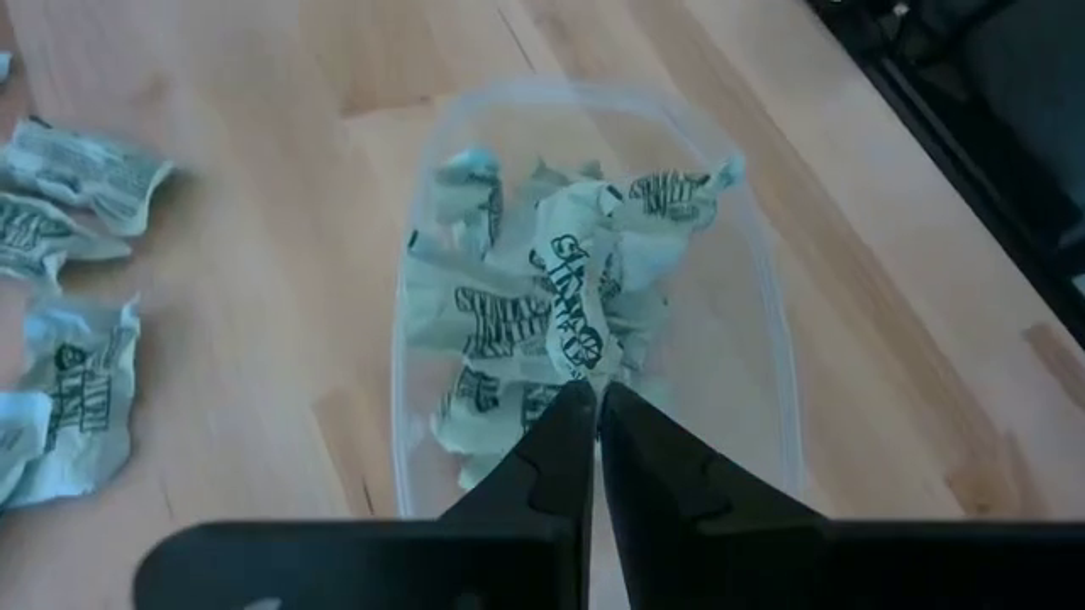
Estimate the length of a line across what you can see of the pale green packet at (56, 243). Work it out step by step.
Actual span ≈ 2.2 cm
Edge pixels: (40, 287), (67, 217)
Span in the image = √((67 - 40)² + (287 - 217)²) = 75 px
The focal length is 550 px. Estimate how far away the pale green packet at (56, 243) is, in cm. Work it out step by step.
Distance from the camera = focal length · actual span / span in the image = 550 · 2.2 / 75 = 16.1 cm
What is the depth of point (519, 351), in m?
0.128
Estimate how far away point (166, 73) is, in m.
0.189
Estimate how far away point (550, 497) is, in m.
0.062
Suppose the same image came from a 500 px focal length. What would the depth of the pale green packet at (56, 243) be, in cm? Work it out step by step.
Distance from the camera = focal length · actual span / span in the image = 500 · 2.2 / 75 = 14.7 cm
